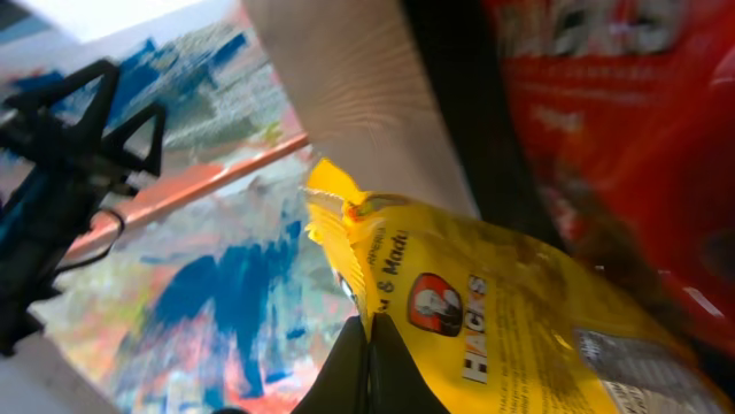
Ranking the spot at [17, 303] and the spot at [373, 337] by depth, the farther comes out as the spot at [17, 303].
Of the spot at [362, 377] and the spot at [269, 184], the one nearer the lens is the spot at [362, 377].
Out of the spot at [44, 101] and the spot at [217, 327], closest to the camera is the spot at [44, 101].
From the viewpoint of this photo, the spot at [309, 24] is 49.0 cm away.
In the real scene, the spot at [217, 327] and the spot at [44, 101] are separated by 96.8 cm, point to point.
